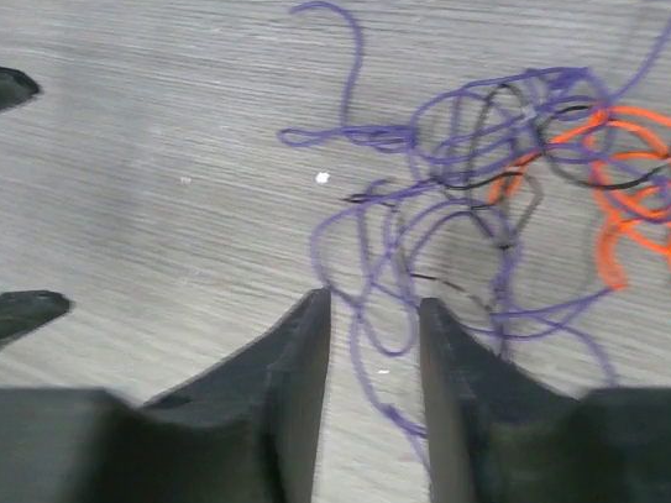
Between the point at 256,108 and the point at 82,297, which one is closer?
the point at 256,108

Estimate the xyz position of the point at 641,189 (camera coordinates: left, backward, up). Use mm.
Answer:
(-121, -199, 24)

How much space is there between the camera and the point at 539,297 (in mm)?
220

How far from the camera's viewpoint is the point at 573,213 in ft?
0.693

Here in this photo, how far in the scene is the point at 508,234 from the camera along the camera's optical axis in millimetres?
223

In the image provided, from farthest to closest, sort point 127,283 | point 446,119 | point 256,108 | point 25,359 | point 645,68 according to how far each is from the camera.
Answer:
1. point 25,359
2. point 127,283
3. point 256,108
4. point 446,119
5. point 645,68

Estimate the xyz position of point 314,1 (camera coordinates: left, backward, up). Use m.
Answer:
(0.009, -0.249, 0.117)

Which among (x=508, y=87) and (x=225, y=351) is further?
(x=225, y=351)

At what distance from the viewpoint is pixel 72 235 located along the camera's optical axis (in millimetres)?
330

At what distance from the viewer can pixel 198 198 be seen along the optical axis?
0.289 m

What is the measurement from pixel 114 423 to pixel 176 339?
0.918ft

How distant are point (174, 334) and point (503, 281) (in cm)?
18.2

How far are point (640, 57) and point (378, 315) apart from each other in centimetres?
15.4

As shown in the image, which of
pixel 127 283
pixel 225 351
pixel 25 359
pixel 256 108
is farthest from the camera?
pixel 25 359

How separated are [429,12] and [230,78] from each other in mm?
105

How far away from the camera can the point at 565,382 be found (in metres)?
0.219

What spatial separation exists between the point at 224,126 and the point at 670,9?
0.206 meters

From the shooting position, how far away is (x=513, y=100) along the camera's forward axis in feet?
0.712

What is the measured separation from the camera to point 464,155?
0.228m

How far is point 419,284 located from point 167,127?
16.0cm

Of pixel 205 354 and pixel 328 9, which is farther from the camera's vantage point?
pixel 205 354

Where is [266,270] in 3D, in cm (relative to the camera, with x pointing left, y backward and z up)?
(3.4, -27.5, -0.9)

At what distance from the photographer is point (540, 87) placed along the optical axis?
212 millimetres
